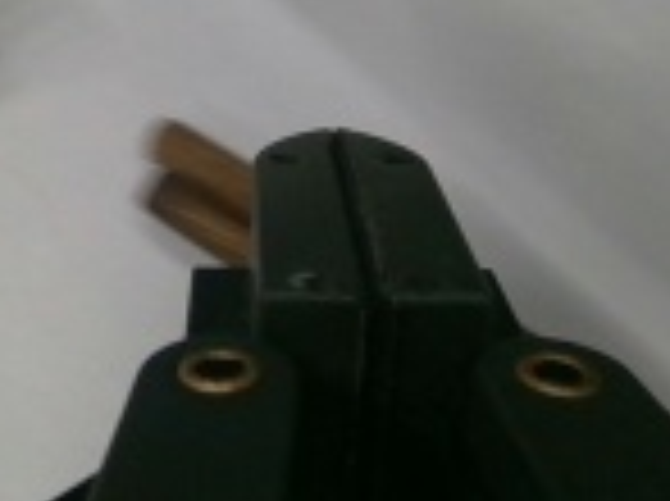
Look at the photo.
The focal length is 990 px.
Determine whether the spot at (66,52) or the spot at (562,352) is closer to the camera.
spot at (562,352)
What's the depth to the spot at (275,11) (millimeters)? Just the number.
147
Identify the one closer to the camera: the spot at (622,129) or the spot at (207,352).
spot at (207,352)
Work out how far the spot at (458,248) is from the camera's viewpoint. Give it in millimeters. Just the number.
80
